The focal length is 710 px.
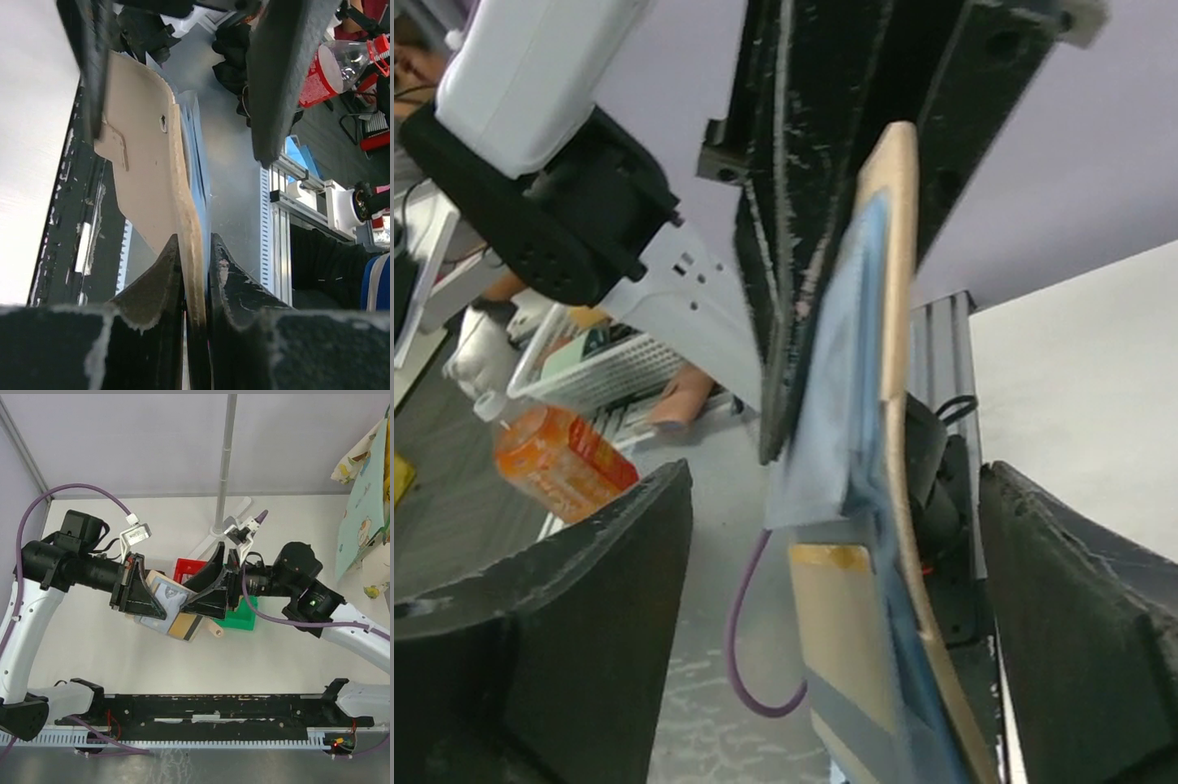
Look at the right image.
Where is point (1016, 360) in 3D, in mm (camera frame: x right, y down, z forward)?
(224, -31, 666)

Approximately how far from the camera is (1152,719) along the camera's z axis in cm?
6.4

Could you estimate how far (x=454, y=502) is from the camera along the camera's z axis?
3041mm

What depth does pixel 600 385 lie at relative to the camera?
100.5 cm

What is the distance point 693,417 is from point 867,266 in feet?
2.52

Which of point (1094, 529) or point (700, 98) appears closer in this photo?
point (1094, 529)

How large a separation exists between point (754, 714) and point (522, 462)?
376 mm

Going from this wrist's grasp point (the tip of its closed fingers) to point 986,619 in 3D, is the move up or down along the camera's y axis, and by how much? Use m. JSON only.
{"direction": "down", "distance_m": 0.150}

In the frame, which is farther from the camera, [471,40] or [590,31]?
[471,40]

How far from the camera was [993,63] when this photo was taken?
0.15 meters

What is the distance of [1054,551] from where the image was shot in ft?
0.31

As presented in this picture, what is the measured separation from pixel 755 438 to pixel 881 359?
0.68 meters

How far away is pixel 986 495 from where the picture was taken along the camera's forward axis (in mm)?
141

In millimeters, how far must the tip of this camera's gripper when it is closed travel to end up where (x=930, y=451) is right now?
365

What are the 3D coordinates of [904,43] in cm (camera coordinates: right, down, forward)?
(2.6, -7.6, 15.2)

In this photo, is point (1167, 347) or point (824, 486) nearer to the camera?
point (824, 486)

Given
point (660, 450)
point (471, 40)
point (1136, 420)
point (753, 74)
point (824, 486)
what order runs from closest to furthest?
point (824, 486)
point (753, 74)
point (471, 40)
point (1136, 420)
point (660, 450)

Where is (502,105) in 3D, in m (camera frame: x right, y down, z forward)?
(-0.134, -0.136, 0.345)

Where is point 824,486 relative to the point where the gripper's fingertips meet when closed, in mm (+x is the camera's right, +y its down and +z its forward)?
(-2, 3, 1)

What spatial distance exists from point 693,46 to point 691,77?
0.03 m

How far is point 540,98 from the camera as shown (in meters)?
0.34

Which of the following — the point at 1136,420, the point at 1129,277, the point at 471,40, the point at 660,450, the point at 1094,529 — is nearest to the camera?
the point at 1094,529

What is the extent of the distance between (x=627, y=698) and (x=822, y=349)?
0.09 metres

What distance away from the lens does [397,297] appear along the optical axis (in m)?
0.57

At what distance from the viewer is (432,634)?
0.206 feet

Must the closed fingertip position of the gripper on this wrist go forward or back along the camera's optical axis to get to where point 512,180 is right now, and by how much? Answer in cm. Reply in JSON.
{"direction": "forward", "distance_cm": 23.6}

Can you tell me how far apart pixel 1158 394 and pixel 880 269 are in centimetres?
50.1
